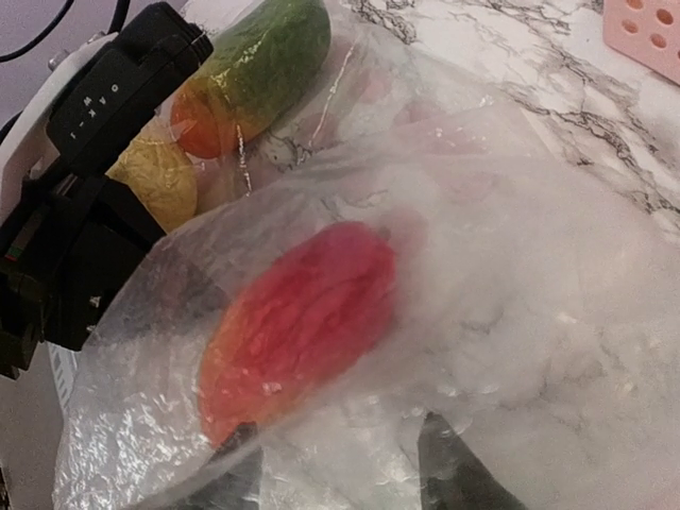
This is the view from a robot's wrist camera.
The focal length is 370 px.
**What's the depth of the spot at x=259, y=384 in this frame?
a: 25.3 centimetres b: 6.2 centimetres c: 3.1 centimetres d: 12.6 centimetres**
d

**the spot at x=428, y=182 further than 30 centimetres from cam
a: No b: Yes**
a

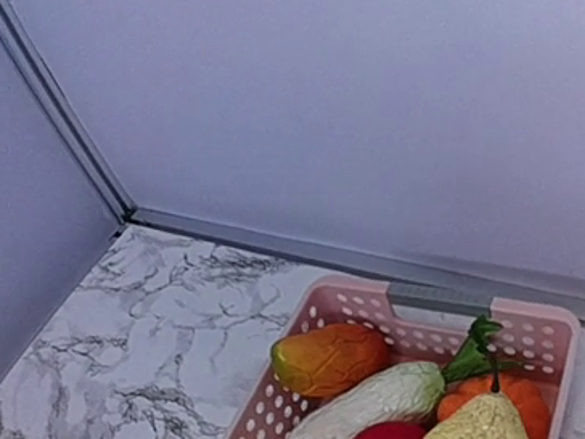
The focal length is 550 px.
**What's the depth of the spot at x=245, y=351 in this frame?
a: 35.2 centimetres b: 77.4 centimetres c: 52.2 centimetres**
c

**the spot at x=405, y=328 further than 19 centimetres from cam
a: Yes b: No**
a

